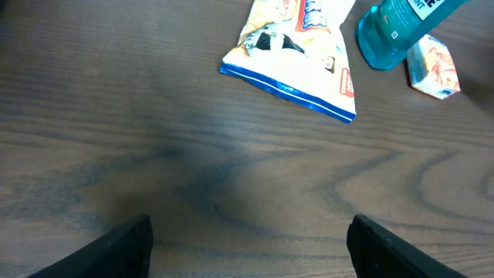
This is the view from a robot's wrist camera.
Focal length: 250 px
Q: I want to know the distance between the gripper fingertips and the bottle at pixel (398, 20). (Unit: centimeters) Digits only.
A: 27.5
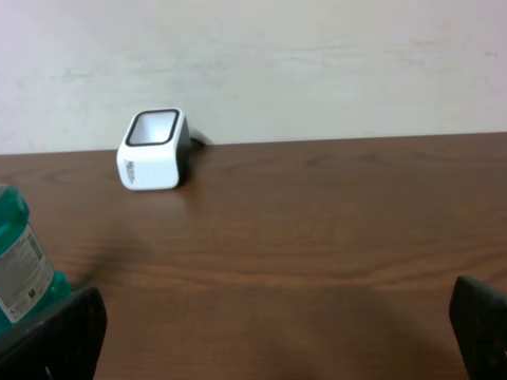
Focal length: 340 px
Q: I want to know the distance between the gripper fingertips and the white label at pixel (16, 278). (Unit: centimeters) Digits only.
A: 25.8
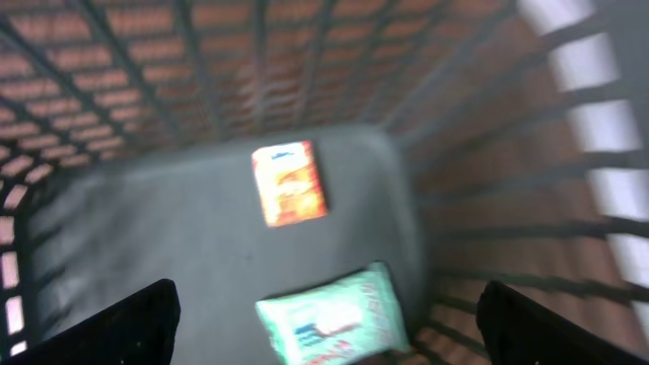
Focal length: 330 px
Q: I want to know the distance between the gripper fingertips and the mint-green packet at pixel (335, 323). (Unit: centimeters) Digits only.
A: 22.9
